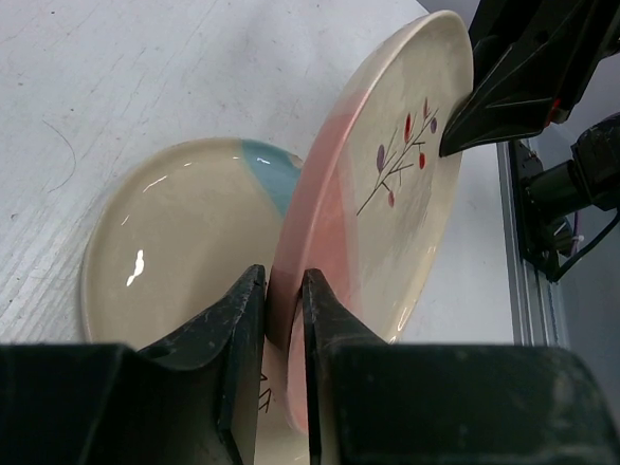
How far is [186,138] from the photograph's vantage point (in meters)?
0.271

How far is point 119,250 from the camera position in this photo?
0.212 m

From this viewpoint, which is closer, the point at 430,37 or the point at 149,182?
the point at 430,37

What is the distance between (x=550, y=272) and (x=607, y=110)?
439 mm

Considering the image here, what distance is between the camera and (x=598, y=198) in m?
0.466

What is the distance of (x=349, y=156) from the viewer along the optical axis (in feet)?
0.523

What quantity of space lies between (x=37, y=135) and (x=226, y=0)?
0.212 metres

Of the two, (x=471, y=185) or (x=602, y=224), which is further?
(x=602, y=224)

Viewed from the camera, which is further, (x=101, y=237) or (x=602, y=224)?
(x=602, y=224)

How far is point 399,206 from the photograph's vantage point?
23.1 cm

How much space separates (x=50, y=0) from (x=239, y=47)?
5.31 inches

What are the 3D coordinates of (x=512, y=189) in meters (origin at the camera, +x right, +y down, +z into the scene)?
(0.262, -0.055, 0.540)

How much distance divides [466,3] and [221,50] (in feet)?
1.578

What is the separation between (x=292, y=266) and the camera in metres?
0.131

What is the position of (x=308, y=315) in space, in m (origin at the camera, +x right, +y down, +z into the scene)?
(0.000, 0.020, 0.100)

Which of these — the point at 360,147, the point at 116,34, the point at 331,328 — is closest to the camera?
the point at 331,328

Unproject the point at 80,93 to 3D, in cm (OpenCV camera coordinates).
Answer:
(-13.5, -8.2, 23.9)

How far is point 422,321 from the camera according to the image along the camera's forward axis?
13.42 inches

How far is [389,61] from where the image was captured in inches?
5.91

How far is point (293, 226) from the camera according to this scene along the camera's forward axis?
132 mm

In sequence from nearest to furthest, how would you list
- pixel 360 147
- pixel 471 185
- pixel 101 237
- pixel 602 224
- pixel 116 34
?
1. pixel 360 147
2. pixel 101 237
3. pixel 116 34
4. pixel 471 185
5. pixel 602 224

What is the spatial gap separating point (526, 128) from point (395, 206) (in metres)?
0.116

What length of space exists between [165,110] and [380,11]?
35.9 cm
